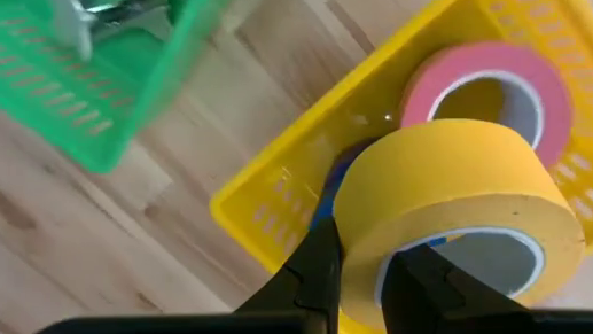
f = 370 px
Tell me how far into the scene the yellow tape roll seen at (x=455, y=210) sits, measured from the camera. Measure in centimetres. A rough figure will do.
8 centimetres
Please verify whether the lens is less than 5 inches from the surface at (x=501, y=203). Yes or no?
yes
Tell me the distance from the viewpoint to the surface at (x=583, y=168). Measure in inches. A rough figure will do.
6 inches
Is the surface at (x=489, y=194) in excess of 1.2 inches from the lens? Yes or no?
yes
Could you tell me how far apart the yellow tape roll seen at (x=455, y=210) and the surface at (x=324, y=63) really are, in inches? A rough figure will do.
5 inches
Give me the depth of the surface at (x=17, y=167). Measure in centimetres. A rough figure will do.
25 centimetres
